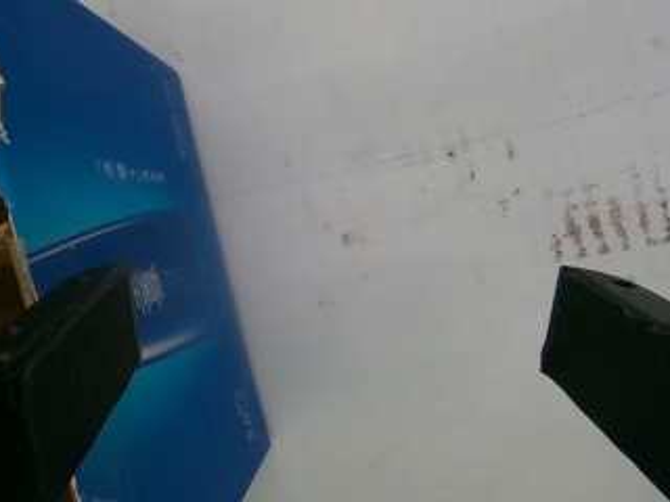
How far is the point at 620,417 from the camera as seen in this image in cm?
8.1

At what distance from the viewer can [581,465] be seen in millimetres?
278

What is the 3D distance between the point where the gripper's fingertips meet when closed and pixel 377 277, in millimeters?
164

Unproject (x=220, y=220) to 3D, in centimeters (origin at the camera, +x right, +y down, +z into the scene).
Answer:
(-7.2, -1.9, 27.8)

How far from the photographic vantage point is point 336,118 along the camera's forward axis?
10.49 inches

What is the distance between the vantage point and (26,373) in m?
0.056

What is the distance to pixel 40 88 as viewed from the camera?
0.141 metres

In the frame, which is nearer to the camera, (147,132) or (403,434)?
(147,132)

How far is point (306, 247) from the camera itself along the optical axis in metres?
0.276

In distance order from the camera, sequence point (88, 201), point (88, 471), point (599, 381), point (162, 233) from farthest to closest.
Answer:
1. point (162, 233)
2. point (88, 201)
3. point (88, 471)
4. point (599, 381)

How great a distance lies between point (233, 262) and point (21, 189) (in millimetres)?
161

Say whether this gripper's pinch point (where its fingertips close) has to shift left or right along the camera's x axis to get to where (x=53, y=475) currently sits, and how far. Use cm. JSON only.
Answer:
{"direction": "left", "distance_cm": 4.1}

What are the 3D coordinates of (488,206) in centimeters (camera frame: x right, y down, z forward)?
(8.6, -2.5, 26.5)

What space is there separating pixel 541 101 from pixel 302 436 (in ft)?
0.798

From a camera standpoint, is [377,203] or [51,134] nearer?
[51,134]

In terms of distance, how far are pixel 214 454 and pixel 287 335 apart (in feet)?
0.290

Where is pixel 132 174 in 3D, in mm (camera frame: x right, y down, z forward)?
(-88, -33, 191)

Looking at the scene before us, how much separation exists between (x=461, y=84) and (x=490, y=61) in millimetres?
19

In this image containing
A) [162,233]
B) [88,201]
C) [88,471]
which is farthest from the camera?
[162,233]

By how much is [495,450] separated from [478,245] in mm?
125

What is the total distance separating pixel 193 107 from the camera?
0.272 metres

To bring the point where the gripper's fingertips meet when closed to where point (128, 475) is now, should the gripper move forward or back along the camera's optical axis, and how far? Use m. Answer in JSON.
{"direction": "forward", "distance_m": 0.035}

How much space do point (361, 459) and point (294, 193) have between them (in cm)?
17.3

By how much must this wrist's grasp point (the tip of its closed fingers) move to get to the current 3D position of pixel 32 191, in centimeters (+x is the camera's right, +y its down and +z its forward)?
(-9.1, -2.5, 1.5)

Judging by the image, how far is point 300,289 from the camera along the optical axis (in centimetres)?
28.0

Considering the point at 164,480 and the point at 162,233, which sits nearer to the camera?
the point at 164,480

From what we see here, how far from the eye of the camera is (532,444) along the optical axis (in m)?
0.279
